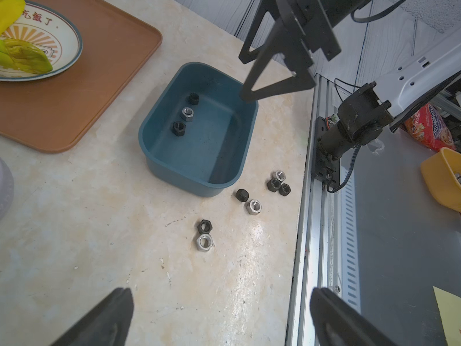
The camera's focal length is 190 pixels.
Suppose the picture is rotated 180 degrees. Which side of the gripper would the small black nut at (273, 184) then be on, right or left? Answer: left
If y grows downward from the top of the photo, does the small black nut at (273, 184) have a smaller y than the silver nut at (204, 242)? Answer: yes
